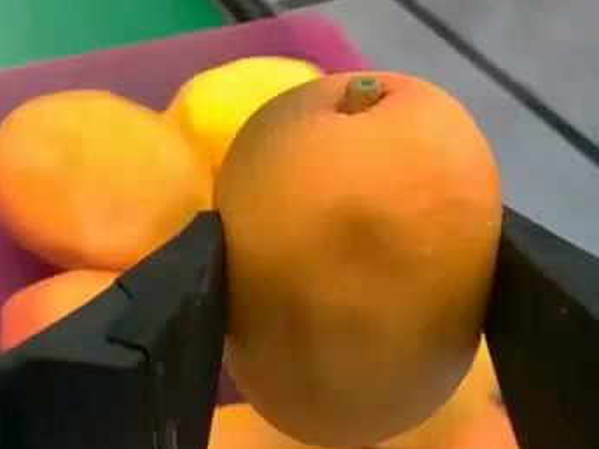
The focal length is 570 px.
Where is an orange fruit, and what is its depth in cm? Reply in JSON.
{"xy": [96, 179], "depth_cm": 21.2}
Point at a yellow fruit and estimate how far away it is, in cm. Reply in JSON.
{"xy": [217, 100], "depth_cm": 25.7}
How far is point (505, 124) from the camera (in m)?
1.674
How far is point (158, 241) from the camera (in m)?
0.215
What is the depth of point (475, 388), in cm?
17.6
